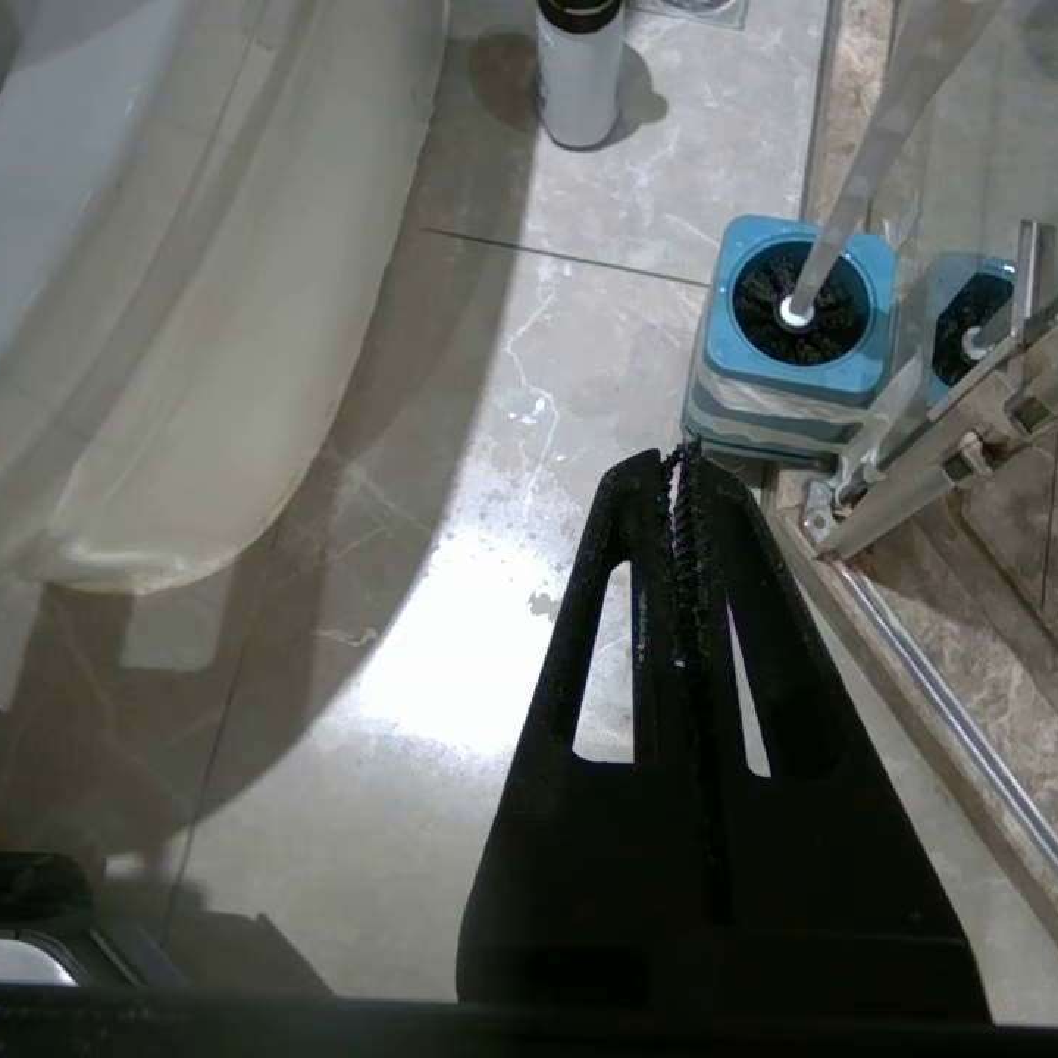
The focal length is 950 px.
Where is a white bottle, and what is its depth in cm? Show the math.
Pixel: (578, 66)
Endpoints: (540, 74), (619, 74)
Size in the image = 619 - 540 = 79 px
Real size ≈ 5.5 cm
Distance from the camera = focal length * real size / size in the image = 950 * 5.5 / 79 = 66.1 cm
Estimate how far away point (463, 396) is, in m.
0.69
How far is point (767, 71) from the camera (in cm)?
75.3
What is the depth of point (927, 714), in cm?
60.1
